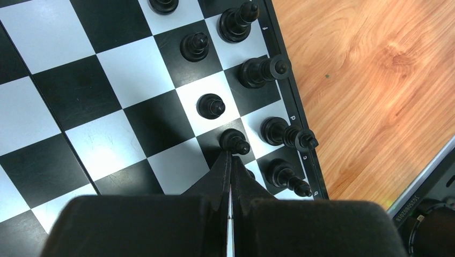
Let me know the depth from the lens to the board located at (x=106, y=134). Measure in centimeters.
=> approximately 13 centimeters
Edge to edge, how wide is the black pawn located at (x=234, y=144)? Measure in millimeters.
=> approximately 14 millimeters
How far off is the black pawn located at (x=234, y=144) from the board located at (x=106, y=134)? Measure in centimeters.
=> approximately 7 centimeters
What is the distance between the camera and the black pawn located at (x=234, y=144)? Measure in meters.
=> approximately 0.14 meters
